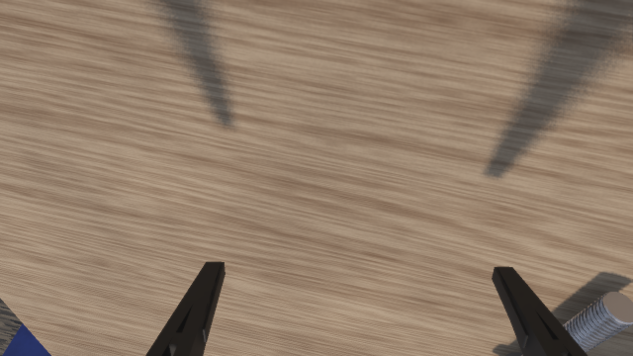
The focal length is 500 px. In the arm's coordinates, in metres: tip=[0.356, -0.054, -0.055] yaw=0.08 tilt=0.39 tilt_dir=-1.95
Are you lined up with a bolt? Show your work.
Bolt: at (599, 320)
Going straight down, the gripper lands at: (374, 177)
Error right in the picture ~ 0.080 m
Error up in the picture ~ -0.040 m
Picture right, in the arm's axes = (cos(yaw), sin(yaw)) = (cos(0.08), sin(0.08)) = (0.997, 0.080)
Picture up, in the arm's axes = (-sin(yaw), cos(yaw)) = (-0.080, 0.997)
Move = error right * picture right + error up * picture up = 0.080 * (0.997, 0.080) + (-0.040) * (-0.080, 0.997) = (0.083, -0.033) m
Goal = tip + move = (0.356, -0.054) + (0.083, -0.033) = (0.439, -0.087) m
Length of the move = sqrt(0.083**2 + (-0.033)**2) = 0.089 m
Lined up (within 0.02 m)? 0.089 >= 0.02, so no
